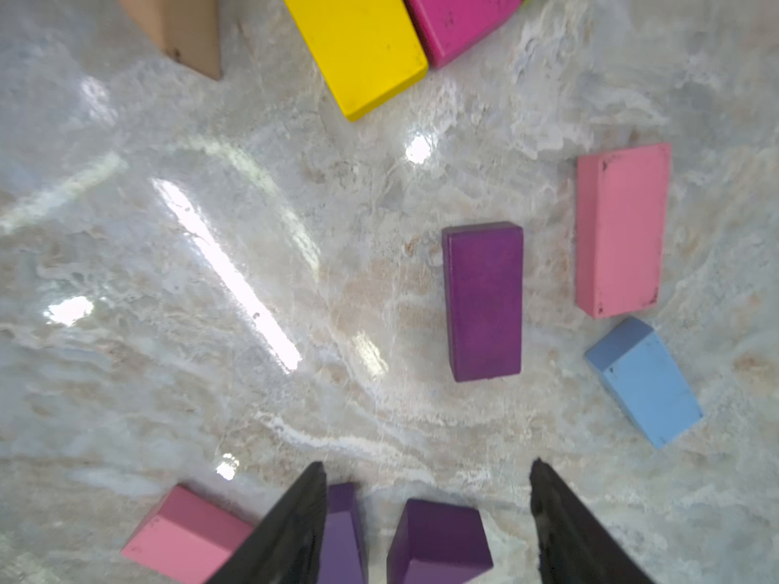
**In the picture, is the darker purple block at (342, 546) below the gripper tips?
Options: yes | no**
yes

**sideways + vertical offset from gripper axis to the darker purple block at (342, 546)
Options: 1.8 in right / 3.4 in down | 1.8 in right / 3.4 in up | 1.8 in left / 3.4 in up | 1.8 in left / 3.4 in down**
1.8 in left / 3.4 in down

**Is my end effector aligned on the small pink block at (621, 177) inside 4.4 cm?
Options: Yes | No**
No

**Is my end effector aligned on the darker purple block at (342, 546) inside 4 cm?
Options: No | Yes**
No

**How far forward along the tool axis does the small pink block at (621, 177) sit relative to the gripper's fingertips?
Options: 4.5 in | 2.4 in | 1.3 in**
2.4 in

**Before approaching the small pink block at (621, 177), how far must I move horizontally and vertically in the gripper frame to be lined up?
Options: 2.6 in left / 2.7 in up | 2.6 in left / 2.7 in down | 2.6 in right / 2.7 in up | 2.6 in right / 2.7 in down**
2.6 in right / 2.7 in up

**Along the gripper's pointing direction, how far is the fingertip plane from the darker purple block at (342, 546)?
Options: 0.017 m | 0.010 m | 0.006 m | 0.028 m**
0.028 m

